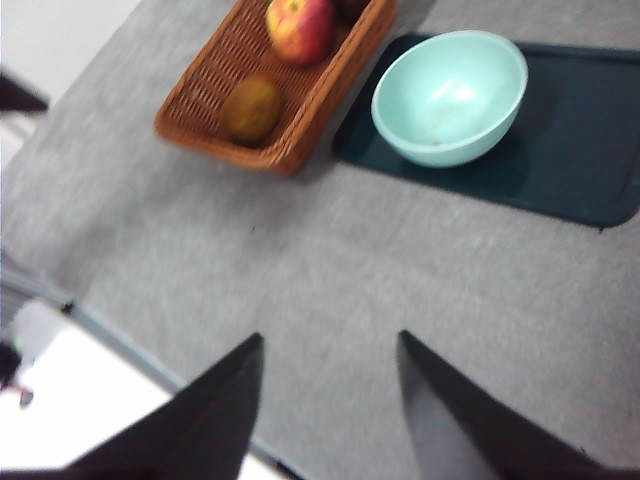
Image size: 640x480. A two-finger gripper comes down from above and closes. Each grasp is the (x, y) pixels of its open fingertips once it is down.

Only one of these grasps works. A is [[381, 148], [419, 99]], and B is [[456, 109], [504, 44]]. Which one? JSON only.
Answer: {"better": "B", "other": "slips"}

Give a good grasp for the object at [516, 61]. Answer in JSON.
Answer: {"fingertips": [[453, 140], [527, 163]]}

